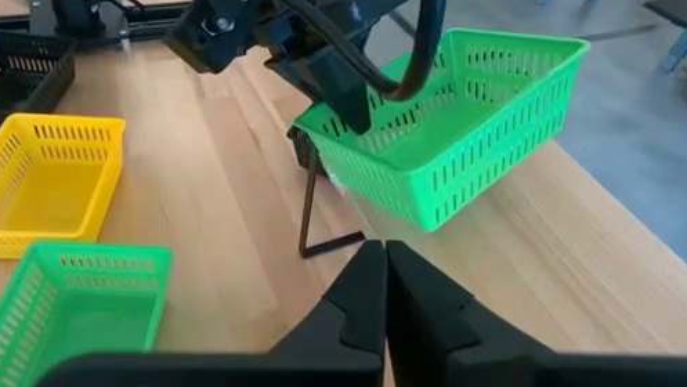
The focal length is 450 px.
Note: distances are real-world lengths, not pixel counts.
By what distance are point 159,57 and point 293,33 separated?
45.0 centimetres

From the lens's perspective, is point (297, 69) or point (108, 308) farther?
point (108, 308)

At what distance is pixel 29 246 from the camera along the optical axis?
34.2 cm

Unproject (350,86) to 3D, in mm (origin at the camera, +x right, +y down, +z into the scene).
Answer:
(4, -71, 297)

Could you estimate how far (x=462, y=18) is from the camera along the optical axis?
7.901 ft

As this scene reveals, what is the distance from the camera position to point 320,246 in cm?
45.5

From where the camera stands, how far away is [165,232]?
1.460ft

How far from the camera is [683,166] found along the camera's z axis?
175.8 centimetres

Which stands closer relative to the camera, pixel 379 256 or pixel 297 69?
pixel 379 256

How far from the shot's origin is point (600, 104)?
197.9 centimetres

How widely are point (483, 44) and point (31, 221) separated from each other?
1.456 ft

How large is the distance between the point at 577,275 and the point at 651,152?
165.1 cm

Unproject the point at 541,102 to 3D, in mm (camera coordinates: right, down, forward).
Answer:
(129, -59, 294)

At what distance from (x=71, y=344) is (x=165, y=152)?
0.237m

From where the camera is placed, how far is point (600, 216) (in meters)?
0.551

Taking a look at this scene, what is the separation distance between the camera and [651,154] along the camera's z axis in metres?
1.786

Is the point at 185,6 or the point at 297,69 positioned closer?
the point at 297,69
